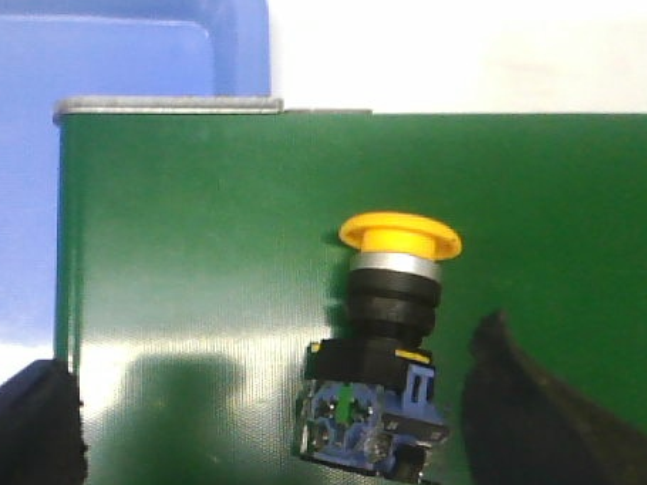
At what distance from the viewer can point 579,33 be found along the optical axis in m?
0.336

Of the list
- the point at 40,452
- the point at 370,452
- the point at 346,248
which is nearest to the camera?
the point at 40,452

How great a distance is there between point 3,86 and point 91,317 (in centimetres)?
12.9

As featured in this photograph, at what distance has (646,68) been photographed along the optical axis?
1.105 feet

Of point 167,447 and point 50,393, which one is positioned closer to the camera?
point 50,393

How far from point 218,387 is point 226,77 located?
0.126 m

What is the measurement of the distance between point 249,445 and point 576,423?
0.144 metres

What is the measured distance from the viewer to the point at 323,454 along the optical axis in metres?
0.200

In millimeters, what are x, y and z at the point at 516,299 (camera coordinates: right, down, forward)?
(64, 19, 239)

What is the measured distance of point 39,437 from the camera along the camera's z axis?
0.094 m

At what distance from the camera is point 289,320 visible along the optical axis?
22.4 centimetres

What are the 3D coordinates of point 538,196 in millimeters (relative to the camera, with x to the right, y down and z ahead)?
(73, -16, 246)

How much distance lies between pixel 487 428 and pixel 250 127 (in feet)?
0.485

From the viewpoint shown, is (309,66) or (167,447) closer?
(167,447)

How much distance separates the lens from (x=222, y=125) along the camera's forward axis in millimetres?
231

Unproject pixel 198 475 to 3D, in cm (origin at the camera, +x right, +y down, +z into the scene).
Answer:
(-3.8, 7.1, 21.2)

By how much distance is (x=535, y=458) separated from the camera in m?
0.094

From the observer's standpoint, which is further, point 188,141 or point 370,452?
point 188,141

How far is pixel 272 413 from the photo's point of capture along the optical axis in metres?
0.219

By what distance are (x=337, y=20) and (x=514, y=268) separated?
5.68 inches

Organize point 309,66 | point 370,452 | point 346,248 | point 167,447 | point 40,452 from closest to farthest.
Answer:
point 40,452
point 370,452
point 167,447
point 346,248
point 309,66

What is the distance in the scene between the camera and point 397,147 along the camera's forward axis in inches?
9.49

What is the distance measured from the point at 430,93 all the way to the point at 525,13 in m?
0.062
